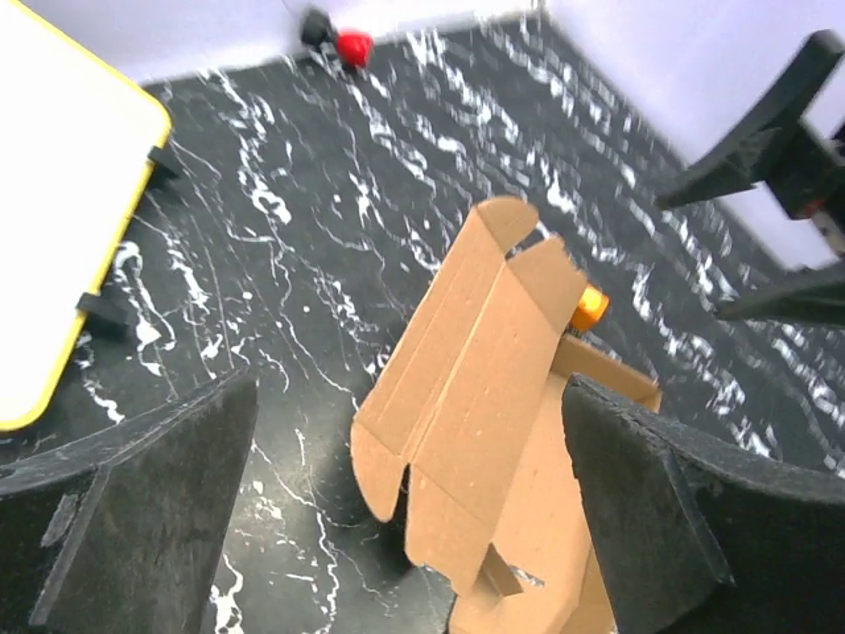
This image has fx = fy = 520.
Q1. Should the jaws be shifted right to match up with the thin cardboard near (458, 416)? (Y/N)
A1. Y

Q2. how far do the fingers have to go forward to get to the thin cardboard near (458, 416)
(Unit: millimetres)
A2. About 84 millimeters

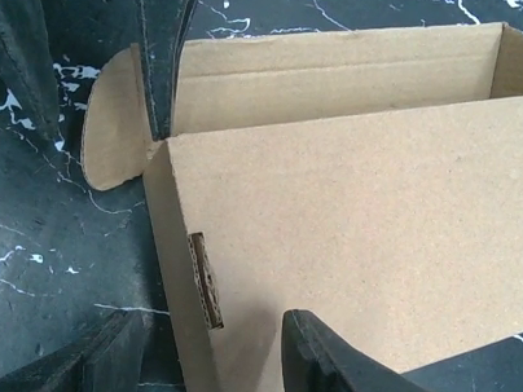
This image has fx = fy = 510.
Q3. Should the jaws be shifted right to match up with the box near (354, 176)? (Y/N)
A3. Y

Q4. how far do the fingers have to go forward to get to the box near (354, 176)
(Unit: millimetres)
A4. About 52 millimeters

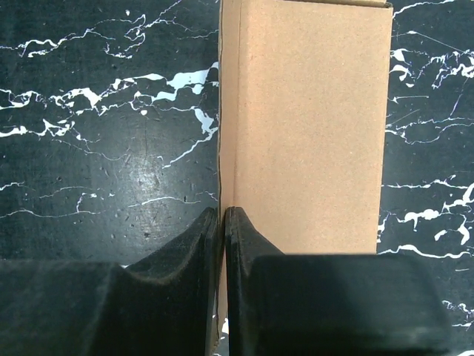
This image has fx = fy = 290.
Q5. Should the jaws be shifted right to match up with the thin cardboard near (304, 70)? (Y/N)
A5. Y

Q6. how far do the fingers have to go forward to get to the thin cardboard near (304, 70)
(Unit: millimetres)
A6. About 70 millimeters

